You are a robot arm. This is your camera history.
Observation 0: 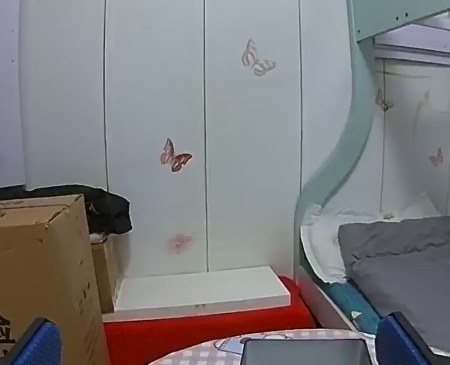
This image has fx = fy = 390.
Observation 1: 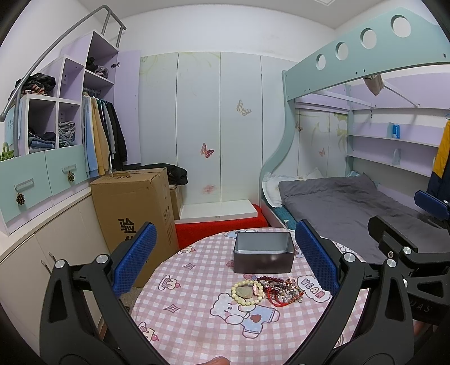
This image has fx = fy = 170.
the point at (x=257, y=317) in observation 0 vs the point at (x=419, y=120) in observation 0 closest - the point at (x=257, y=317) in observation 0
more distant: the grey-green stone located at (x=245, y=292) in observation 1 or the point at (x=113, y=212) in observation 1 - the point at (x=113, y=212) in observation 1
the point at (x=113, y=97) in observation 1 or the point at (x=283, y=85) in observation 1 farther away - the point at (x=283, y=85) in observation 1
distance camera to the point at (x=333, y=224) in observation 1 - 0.9 m
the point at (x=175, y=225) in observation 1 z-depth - 1.3 m
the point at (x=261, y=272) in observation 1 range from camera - 0.4 m
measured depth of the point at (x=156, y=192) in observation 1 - 0.9 m
